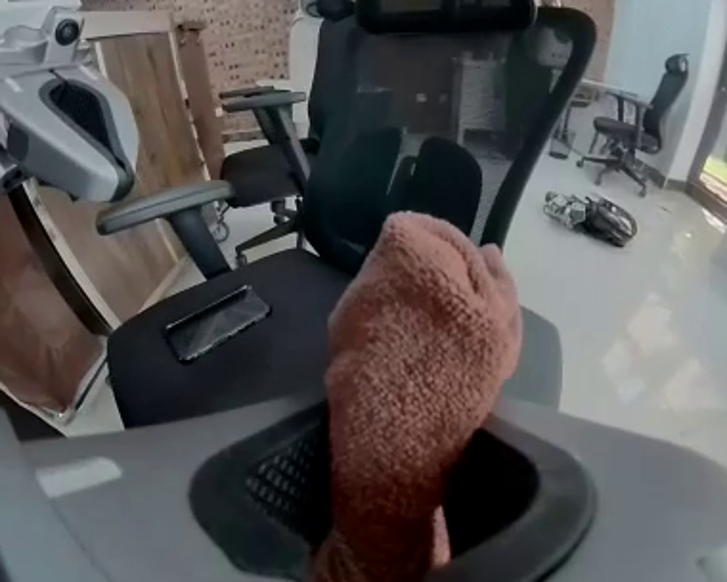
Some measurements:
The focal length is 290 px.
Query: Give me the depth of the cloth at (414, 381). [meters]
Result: About 0.068 meters from the camera.
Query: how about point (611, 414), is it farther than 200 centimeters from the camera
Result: no
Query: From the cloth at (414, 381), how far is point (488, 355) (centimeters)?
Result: That's roughly 1.9 centimeters.
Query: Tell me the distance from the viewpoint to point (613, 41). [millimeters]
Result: Approximately 1699 millimeters.
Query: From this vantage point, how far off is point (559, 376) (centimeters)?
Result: I'd say 17.2 centimeters.
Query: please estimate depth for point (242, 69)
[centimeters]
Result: About 246.3 centimeters.
